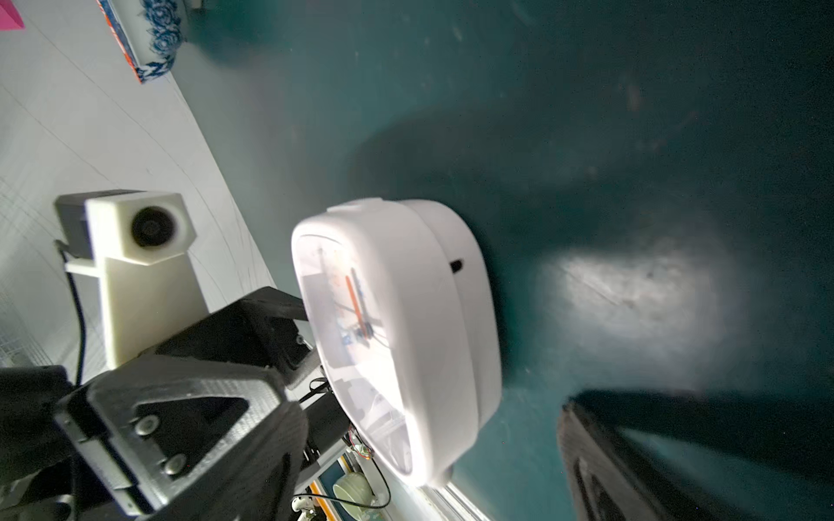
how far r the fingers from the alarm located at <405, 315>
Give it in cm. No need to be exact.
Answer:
4cm.
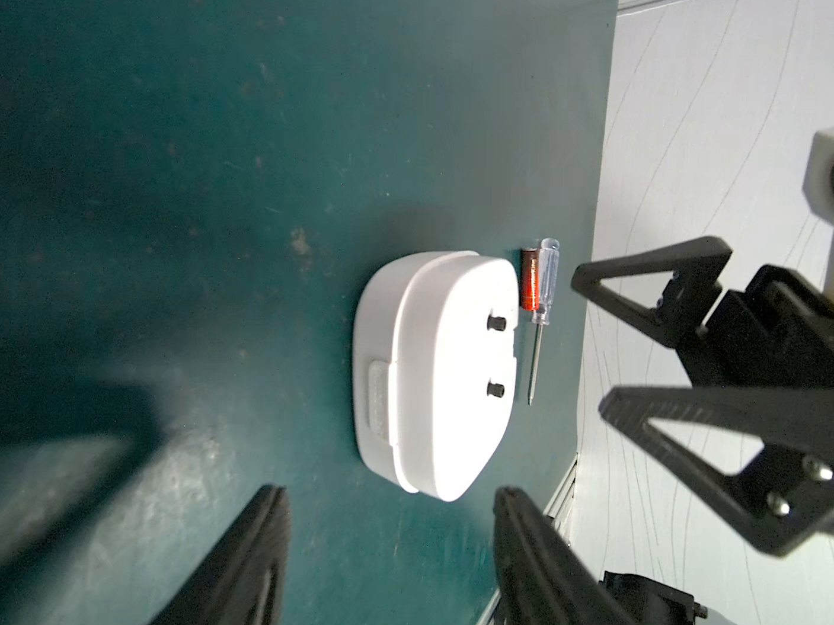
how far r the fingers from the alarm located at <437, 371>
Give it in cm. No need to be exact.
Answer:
5cm.
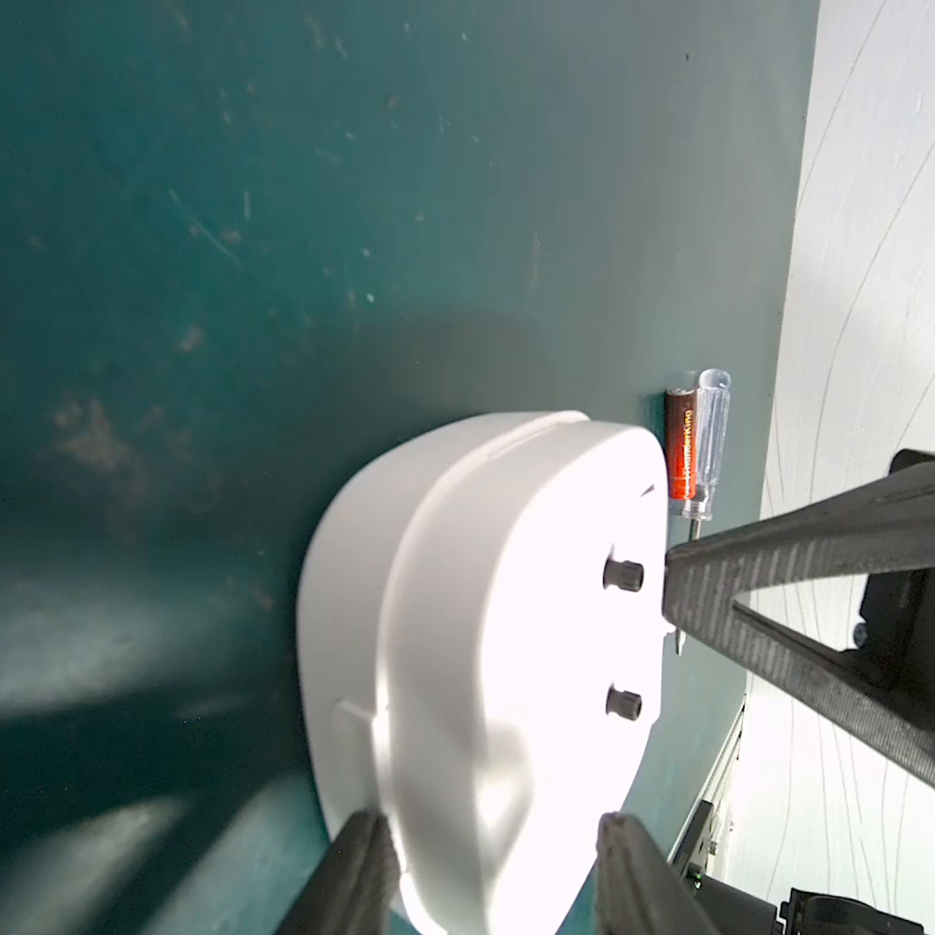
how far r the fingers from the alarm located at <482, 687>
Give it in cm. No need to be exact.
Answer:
3cm.
